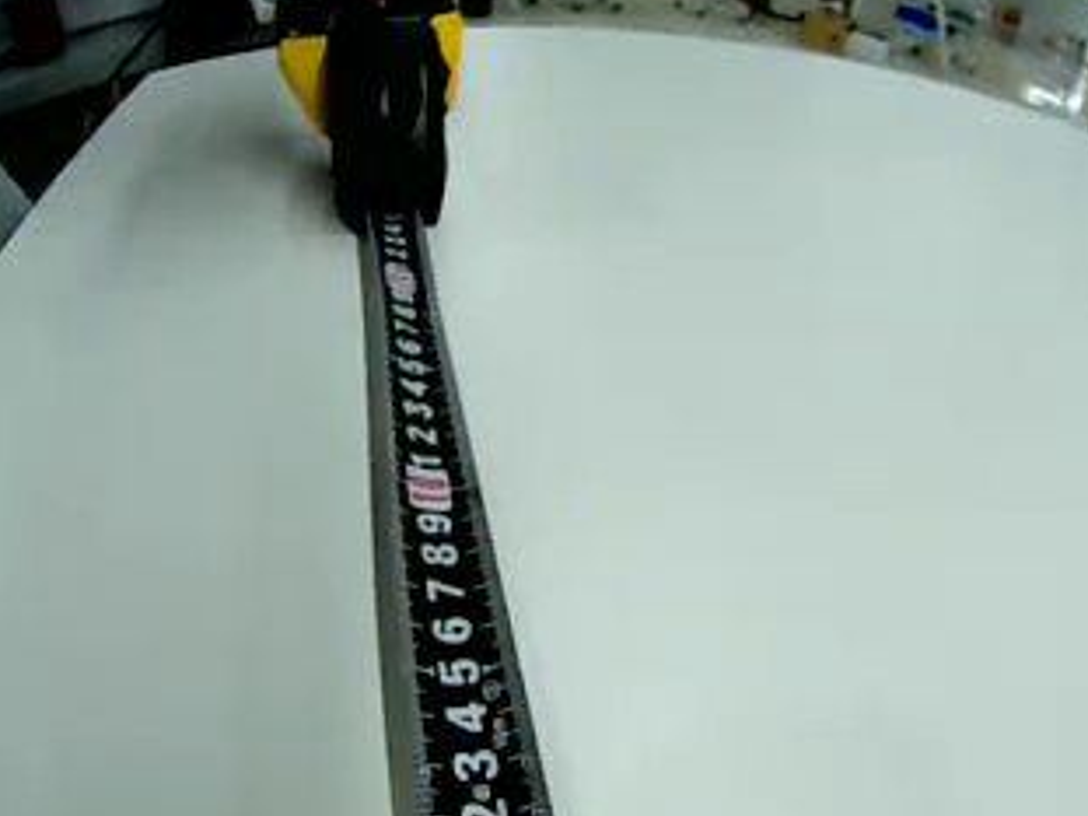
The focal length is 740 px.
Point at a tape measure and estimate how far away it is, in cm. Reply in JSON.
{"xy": [463, 733], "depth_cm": 13.3}
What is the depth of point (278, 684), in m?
0.152
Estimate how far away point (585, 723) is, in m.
0.150
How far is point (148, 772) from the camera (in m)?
0.136
